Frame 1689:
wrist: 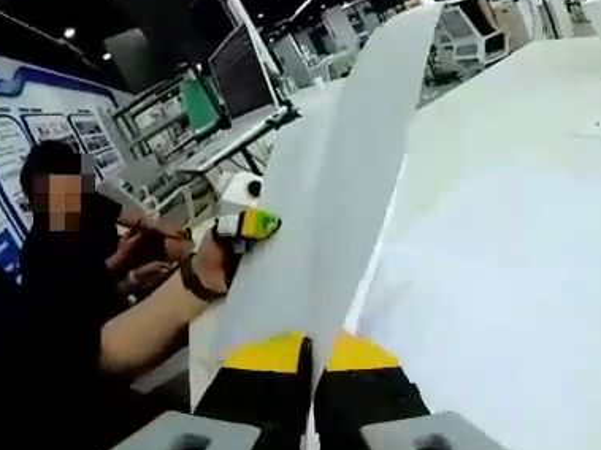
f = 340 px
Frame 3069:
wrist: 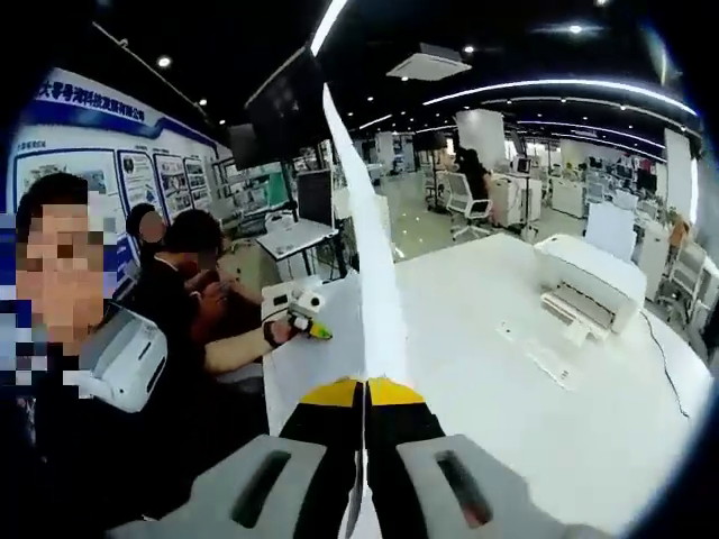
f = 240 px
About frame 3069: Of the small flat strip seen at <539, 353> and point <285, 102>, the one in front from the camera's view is the small flat strip seen at <539, 353>.
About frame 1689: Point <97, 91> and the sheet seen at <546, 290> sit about 552.1 cm from each other.
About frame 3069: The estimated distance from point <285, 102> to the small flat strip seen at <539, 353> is 111.4 cm.
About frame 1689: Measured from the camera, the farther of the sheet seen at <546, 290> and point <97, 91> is point <97, 91>.
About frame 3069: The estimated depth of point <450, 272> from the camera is 80.0 cm.
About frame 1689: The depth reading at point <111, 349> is 42.4 cm.
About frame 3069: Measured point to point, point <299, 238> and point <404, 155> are 481.9 cm apart.
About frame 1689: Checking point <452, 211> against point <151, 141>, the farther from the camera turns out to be point <151, 141>.
